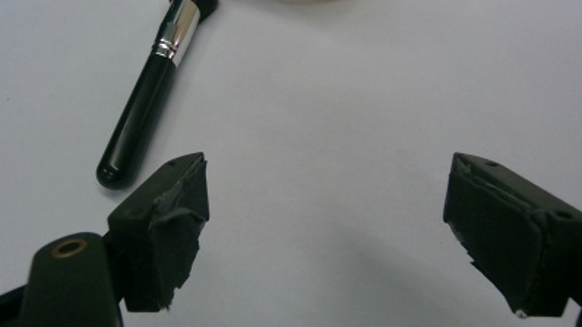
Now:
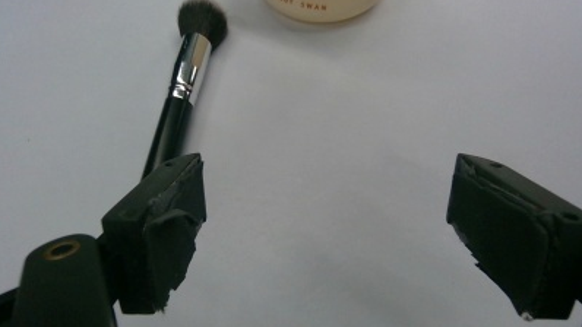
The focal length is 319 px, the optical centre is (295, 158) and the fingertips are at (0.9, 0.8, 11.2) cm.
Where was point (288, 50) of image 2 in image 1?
[279, 20]
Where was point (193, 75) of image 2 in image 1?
[179, 38]
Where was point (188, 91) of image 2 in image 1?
[172, 51]
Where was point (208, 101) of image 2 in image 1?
[192, 66]
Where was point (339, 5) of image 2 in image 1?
out of view
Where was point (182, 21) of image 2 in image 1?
out of view
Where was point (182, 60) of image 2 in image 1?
[167, 21]
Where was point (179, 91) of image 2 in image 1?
[162, 49]
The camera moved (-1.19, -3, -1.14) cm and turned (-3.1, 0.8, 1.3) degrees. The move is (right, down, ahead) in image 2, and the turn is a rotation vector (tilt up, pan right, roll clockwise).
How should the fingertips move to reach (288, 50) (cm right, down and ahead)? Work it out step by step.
Same point in image 1: (279, 20)
Lens distortion: small
Corrected for the turn = (279, 20) rotated by (3.1, -0.8, -1.3) degrees = (271, -1)
Disparity in y = -1 − 50 = -51 px
Pixels from centre = -1 − 158 = -159 px
Depth = (focal length × move down − pixels from centre × move ahead) / disparity = (319 × (-3) − (-159) × (-1.14)) / (-51) = (-957 − 181.26) / (-51) = -1138.26 / (-51) = 22.3 cm
Right of the camera = (x − centre x) × depth / focal length = (288 − 295) × 22.3 / 319 = -0.5 cm
Down from the camera = (y − centre y) × depth / focal length = (50 − 158) × 22.3 / 319 = -7.5 cm
Offset = (right, down, depth) − fingertips = (-0.5, -7.5, 22.3) − (0.9, 0.8, 11.2) = (-1.4, -8.3, 11.1) cm
If I closed now, would that point be between the fingertips? no
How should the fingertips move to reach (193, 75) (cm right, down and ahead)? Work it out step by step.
Same point in image 1: (179, 38)
Lens distortion: small
Corrected for the turn = (179, 38) rotated by (3.1, -0.8, -1.3) degrees = (168, 20)
Disparity in y = 20 − 75 = -55 px
Pixels from centre = 20 − 158 = -138 px
Depth = (focal length × move down − pixels from centre × move ahead) / disparity = (319 × (-3) − (-138) × (-1.14)) / (-55) = (-957 − 157.32) / (-55) = -1114.32 / (-55) = 20.3 cm
Right of the camera = (x − centre x) × depth / focal length = (193 − 295) × 20.3 / 319 = -6.5 cm
Down from the camera = (y − centre y) × depth / focal length = (75 − 158) × 20.3 / 319 = -5.3 cm
Offset = (right, down, depth) − fingertips = (-6.5, -5.3, 20.3) − (0.9, 0.8, 11.2) = (-7.4, -6.1, 9.1) cm
If I closed now, would that point be between the fingertips? no
